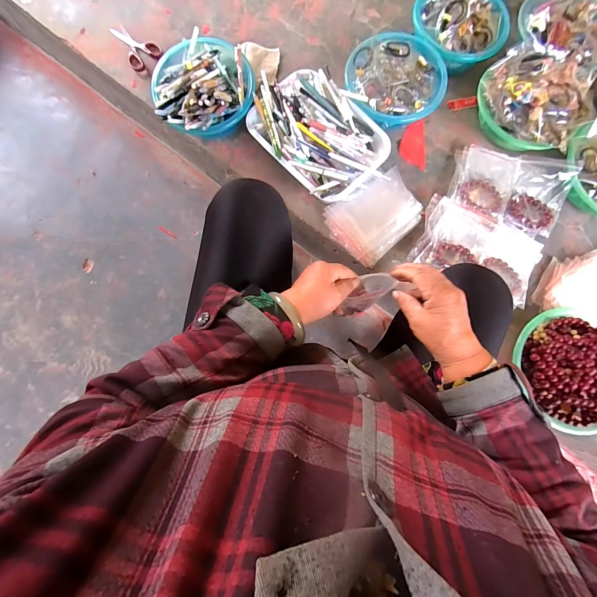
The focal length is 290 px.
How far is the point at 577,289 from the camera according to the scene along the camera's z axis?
2.081ft

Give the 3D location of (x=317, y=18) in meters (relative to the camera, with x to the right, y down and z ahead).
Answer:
(0.049, -0.736, 0.763)

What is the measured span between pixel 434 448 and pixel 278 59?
90.7 centimetres

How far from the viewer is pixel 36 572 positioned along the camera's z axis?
0.115 meters

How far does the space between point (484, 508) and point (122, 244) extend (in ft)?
3.105

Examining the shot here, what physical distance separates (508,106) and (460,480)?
0.779m

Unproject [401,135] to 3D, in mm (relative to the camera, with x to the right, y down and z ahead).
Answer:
(251, -397, 704)

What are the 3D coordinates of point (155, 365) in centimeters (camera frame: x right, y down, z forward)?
(-14.4, 6.7, 29.1)

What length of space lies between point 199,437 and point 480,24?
101.3cm

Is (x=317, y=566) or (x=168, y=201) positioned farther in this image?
(x=168, y=201)

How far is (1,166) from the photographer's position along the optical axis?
2.764 ft

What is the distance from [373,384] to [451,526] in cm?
13.2

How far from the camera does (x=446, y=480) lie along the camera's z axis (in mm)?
193

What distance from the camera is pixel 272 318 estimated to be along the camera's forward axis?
0.332 meters

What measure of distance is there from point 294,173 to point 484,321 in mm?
455

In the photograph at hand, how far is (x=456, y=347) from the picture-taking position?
323 millimetres

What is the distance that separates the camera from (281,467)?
16.9 centimetres

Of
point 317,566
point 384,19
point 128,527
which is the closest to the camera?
point 317,566

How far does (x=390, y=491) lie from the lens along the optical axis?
175 mm

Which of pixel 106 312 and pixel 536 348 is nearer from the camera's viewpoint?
pixel 536 348

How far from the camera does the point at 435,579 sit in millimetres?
118

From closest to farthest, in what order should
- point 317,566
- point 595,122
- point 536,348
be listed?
1. point 317,566
2. point 536,348
3. point 595,122

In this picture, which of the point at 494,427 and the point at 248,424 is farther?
the point at 494,427
